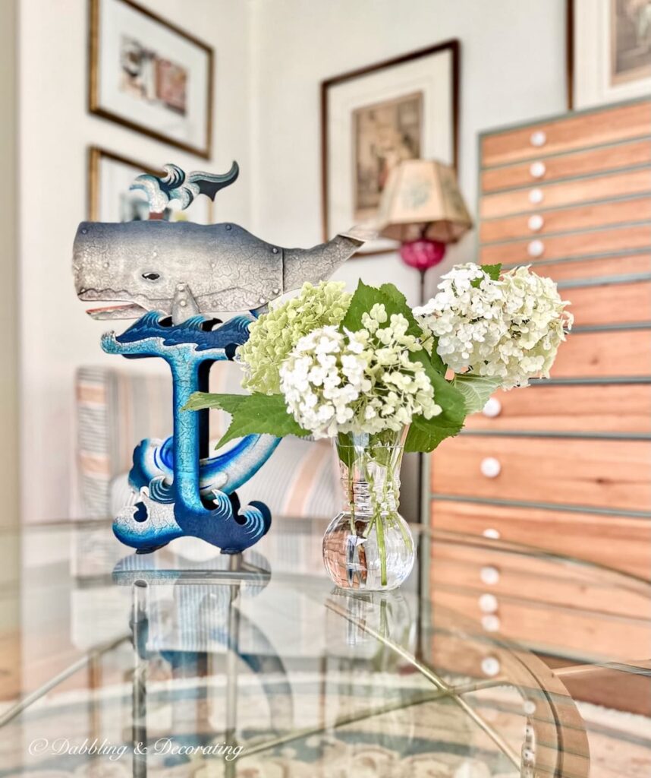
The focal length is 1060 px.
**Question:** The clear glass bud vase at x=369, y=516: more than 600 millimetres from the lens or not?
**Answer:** yes

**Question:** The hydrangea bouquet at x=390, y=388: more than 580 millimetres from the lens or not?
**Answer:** yes

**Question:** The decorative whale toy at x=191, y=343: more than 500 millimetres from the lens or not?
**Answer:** yes

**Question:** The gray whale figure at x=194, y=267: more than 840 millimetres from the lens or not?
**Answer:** yes

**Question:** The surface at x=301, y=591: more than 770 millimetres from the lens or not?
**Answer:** yes

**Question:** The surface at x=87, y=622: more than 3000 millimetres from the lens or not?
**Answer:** no

